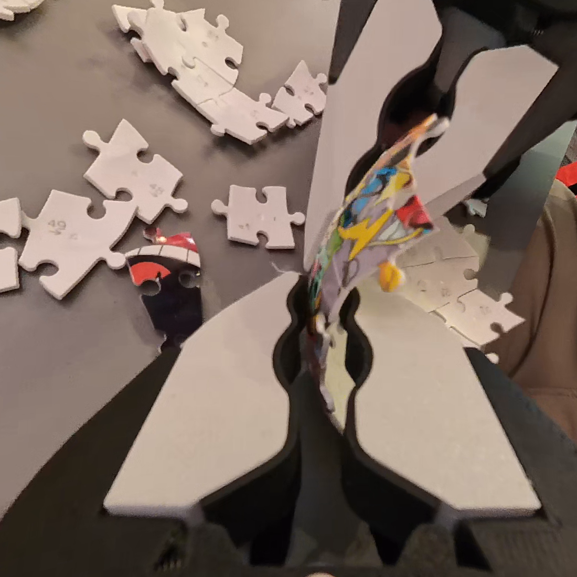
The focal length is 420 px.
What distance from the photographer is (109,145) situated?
15.8 centimetres

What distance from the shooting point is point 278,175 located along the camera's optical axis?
19.2 cm

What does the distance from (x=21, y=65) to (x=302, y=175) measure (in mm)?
109

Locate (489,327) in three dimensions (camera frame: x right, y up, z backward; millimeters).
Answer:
(107, -21, -215)

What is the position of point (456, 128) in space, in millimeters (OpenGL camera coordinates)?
(56, 52, -138)

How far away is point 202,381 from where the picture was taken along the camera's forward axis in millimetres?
86

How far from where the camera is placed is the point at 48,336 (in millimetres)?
131

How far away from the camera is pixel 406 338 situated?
3.71 inches

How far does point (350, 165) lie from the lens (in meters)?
0.145

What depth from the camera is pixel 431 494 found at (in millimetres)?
61

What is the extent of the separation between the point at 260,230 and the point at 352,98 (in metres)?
0.060

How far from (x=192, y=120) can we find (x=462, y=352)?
14.6cm

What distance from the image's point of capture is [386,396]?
0.079 meters

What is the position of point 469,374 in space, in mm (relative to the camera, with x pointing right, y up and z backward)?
(37, -18, -83)

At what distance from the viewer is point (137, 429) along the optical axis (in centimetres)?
7.6
